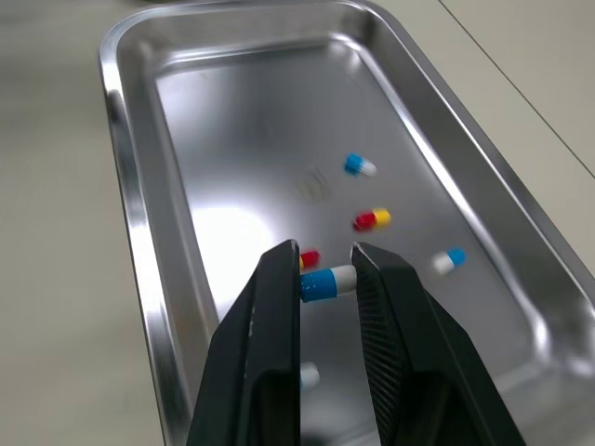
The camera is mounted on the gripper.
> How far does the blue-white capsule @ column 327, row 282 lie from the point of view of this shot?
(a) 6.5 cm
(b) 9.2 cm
(b)
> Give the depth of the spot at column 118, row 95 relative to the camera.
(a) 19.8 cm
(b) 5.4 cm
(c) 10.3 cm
(a)
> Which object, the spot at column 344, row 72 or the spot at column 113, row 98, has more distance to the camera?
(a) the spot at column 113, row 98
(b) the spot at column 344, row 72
(b)
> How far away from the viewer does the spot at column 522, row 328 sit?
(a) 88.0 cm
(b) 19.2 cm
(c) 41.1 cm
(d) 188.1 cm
(b)
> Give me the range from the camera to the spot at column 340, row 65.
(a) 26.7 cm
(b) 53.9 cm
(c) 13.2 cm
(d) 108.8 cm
(a)
